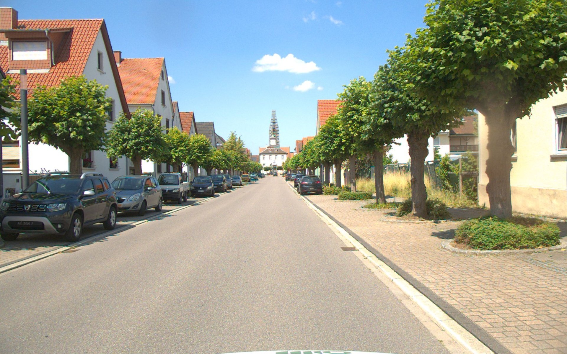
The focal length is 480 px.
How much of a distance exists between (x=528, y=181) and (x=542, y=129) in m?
1.65

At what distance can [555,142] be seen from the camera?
13.2 metres

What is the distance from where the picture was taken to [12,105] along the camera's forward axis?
11508 millimetres

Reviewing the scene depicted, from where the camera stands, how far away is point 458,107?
9.68 m

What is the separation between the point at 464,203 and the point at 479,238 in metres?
9.92

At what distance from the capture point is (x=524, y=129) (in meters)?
14.7

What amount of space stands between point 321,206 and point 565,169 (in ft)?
39.4

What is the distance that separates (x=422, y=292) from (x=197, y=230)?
8.56 metres

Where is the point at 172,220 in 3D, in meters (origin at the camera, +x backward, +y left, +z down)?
(-17.38, 4.21, 1.62)

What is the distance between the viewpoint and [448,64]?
8.13 metres

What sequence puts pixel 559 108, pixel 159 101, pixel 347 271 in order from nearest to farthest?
pixel 347 271 < pixel 559 108 < pixel 159 101

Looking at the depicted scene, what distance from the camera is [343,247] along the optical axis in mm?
10283

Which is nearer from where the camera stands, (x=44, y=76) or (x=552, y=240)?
(x=552, y=240)

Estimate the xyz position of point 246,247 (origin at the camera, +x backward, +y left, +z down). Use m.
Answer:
(-10.17, 0.89, 1.48)

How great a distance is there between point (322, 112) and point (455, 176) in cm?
5559

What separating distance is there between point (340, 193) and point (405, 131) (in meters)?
12.4

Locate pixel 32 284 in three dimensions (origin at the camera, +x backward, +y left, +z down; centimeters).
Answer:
(-735, 394, 163)

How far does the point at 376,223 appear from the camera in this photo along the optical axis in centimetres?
1414

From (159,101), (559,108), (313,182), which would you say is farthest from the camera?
(159,101)

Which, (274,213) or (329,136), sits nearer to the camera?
(274,213)

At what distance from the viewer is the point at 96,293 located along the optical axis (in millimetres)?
6571

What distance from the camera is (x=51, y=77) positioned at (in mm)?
24870

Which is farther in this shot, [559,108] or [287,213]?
[287,213]
